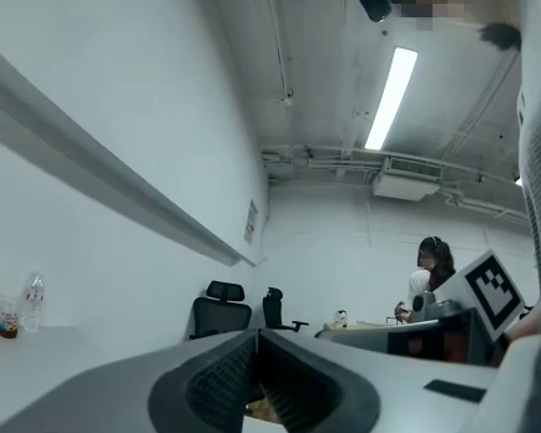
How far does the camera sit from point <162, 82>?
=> about 78.7 centimetres
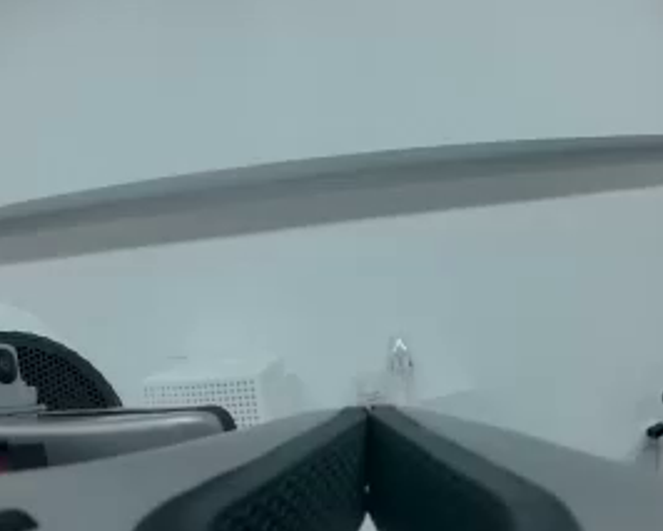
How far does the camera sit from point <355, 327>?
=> about 112.4 centimetres
